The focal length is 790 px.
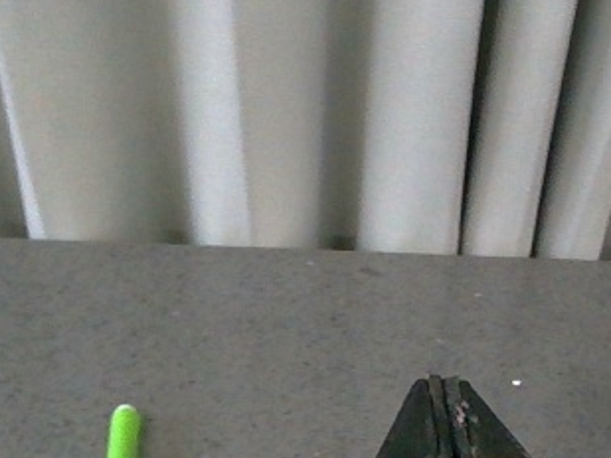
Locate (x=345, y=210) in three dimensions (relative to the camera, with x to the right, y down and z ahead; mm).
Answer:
(32, -15, 628)

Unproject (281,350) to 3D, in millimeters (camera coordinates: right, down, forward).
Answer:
(-15, 78, 509)

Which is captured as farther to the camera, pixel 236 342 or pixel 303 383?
pixel 236 342

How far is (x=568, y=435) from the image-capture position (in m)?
0.45

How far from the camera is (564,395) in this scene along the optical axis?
0.48 m

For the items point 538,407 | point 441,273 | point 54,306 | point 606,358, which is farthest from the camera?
point 441,273

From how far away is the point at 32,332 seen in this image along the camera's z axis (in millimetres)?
524

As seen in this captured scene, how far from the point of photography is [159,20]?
1.848ft

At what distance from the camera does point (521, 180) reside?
0.57 meters

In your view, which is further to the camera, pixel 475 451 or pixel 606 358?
pixel 606 358

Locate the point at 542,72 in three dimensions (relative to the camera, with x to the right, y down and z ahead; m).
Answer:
(0.159, -0.105, 0.521)

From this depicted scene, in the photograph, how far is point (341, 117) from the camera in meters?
0.58

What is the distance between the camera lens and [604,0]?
0.50m

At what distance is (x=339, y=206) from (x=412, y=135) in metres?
0.10

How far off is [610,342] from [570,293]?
5.8 cm

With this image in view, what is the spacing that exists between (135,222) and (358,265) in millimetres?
188

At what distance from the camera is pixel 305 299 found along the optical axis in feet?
1.83

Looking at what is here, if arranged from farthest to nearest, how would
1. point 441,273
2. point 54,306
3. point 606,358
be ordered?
1. point 441,273
2. point 54,306
3. point 606,358

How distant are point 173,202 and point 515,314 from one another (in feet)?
0.93

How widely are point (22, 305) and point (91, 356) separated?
8.1 cm

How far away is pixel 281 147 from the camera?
1.882ft

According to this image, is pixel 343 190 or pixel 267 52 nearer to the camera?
pixel 267 52

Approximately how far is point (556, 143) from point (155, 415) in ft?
1.12
